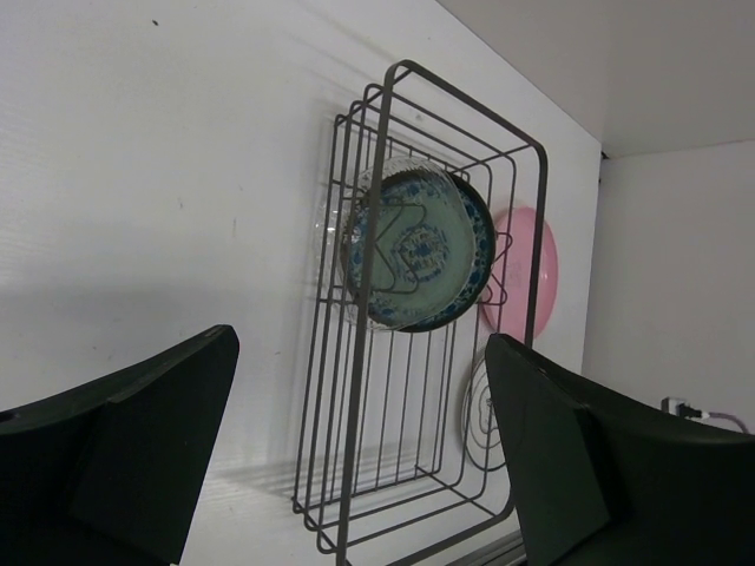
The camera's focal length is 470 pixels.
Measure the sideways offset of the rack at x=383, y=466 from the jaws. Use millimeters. 12 millimeters right.
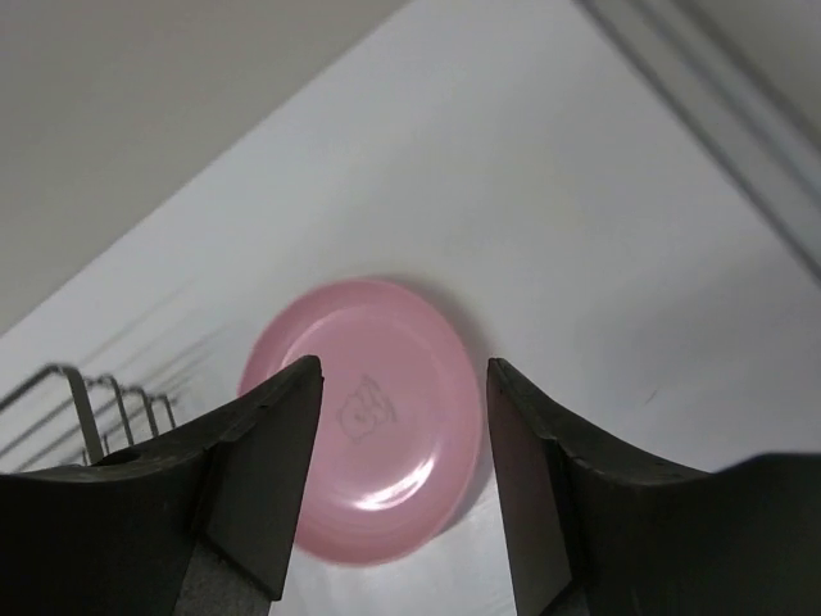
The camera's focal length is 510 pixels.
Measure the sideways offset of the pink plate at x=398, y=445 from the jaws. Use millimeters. 12 millimeters left.
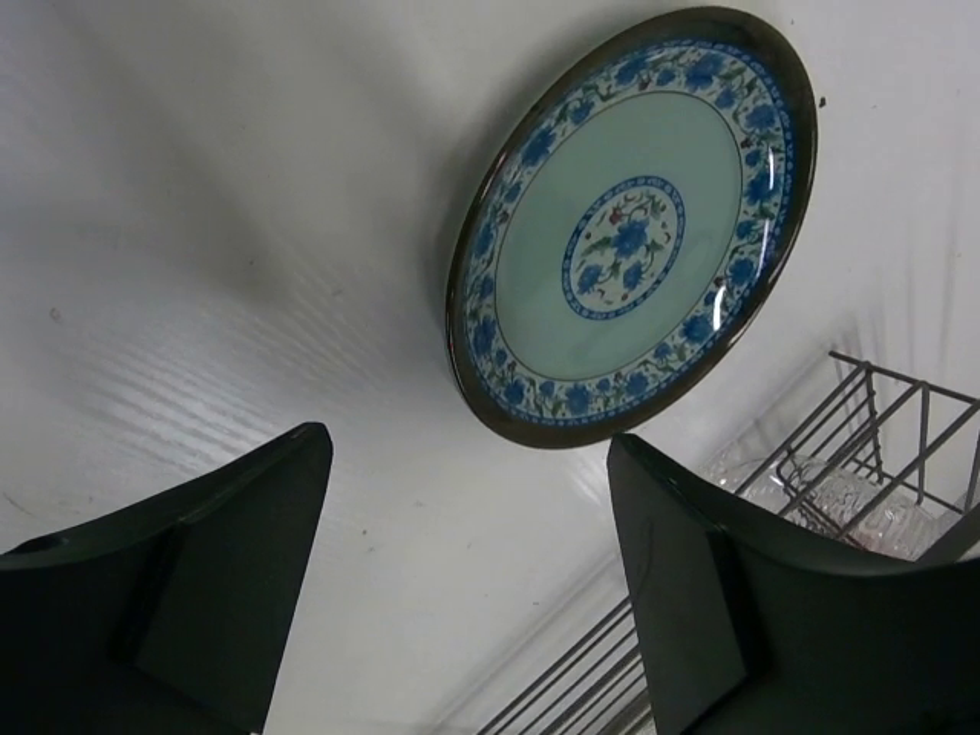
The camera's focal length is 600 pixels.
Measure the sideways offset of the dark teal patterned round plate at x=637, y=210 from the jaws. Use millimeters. 55 millimeters right.
